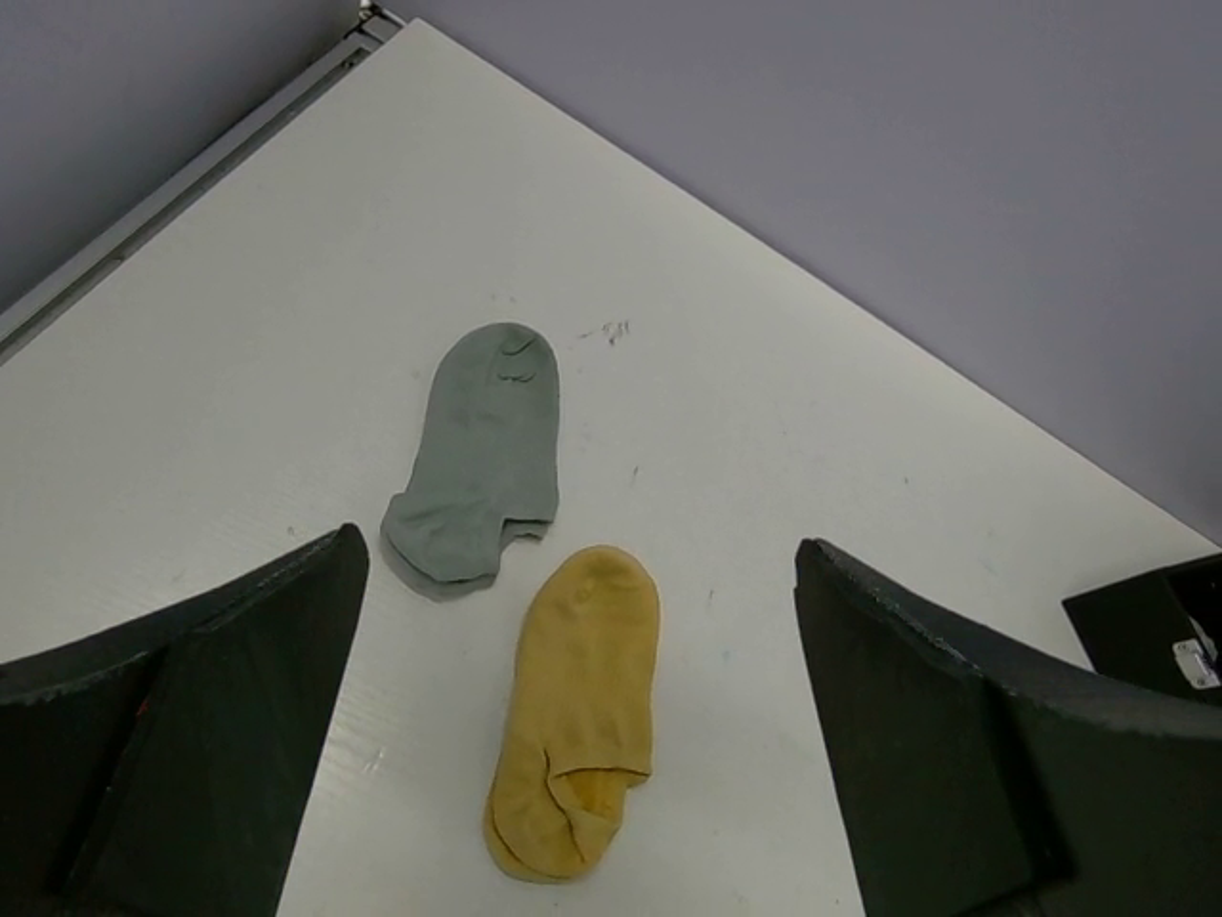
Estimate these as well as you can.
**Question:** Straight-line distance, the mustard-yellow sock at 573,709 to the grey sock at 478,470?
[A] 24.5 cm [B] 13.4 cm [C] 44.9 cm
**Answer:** [B] 13.4 cm

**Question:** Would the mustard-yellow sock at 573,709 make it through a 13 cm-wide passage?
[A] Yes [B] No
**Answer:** [A] Yes

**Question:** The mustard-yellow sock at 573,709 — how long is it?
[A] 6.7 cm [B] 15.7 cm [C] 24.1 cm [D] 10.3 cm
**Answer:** [B] 15.7 cm

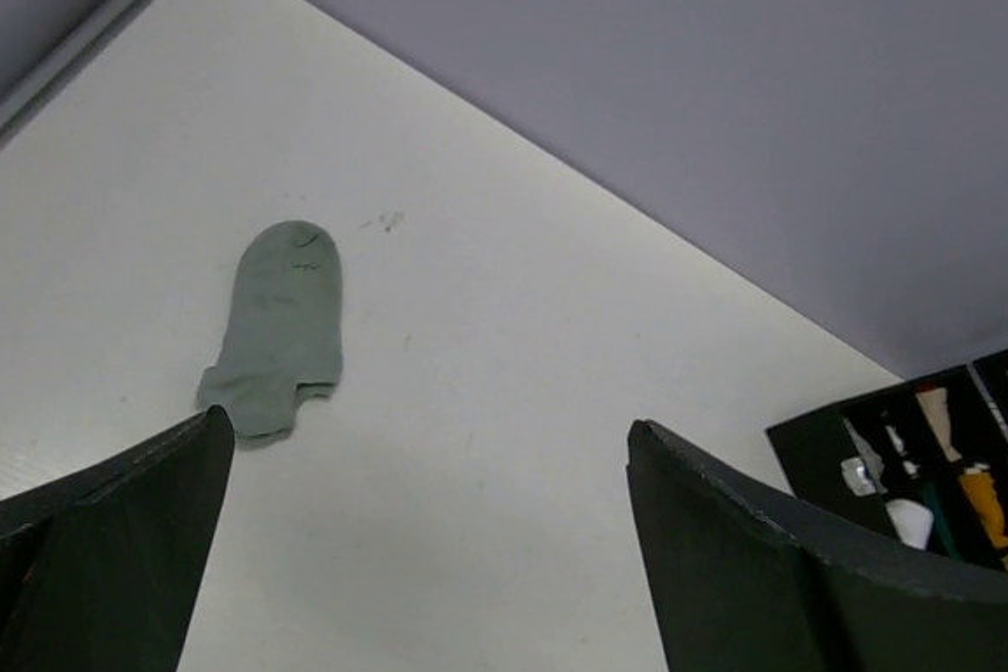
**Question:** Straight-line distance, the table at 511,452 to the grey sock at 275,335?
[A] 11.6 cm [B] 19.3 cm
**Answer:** [B] 19.3 cm

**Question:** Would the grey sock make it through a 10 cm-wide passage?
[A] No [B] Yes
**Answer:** [B] Yes

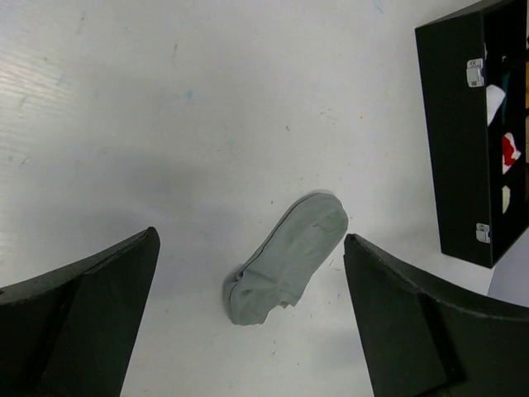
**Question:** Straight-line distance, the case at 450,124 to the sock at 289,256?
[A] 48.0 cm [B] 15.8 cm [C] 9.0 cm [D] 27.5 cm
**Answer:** [D] 27.5 cm

